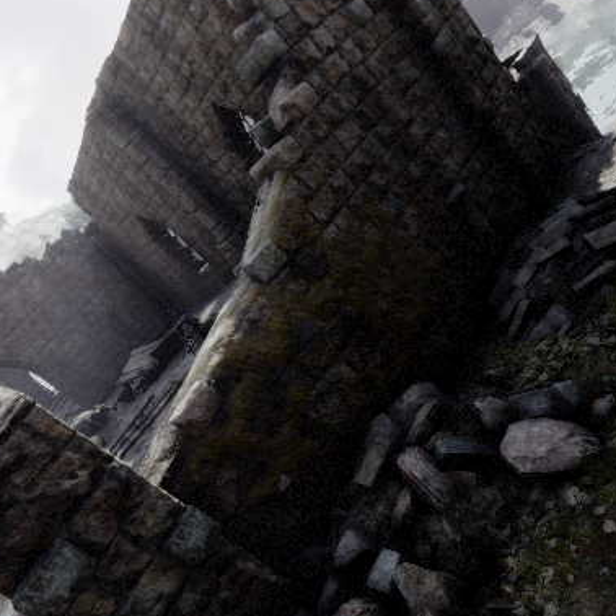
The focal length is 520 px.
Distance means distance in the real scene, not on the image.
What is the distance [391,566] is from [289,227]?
4.42 metres

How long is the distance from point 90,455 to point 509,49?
118ft

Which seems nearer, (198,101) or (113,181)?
(198,101)

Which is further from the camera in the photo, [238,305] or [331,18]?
[331,18]

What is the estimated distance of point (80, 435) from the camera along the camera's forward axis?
16.8 feet

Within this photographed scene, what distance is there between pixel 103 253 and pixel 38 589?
22294 millimetres

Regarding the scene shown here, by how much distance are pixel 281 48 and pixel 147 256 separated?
17.2 m

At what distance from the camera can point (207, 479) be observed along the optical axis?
5.87 meters

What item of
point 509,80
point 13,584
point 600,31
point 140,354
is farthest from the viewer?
point 600,31

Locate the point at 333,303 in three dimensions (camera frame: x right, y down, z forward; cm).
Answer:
(38, -4, 730)

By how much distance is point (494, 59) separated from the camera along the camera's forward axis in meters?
9.90

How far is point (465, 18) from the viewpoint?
9641 mm

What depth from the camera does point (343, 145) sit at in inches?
317

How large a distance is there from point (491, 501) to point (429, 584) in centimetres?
109

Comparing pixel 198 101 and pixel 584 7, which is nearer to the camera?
pixel 198 101

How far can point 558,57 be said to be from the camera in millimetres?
28076

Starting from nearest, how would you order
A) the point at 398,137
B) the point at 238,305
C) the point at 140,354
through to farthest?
1. the point at 238,305
2. the point at 398,137
3. the point at 140,354

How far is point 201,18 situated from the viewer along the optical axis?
39.7 feet

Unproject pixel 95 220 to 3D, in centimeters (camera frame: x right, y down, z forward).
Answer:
(-891, -365, 2359)

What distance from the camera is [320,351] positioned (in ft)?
23.2

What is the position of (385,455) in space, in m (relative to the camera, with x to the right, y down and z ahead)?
(0.96, 1.80, 6.19)

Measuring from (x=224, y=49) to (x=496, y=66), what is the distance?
243 inches

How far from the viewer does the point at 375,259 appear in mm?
7852
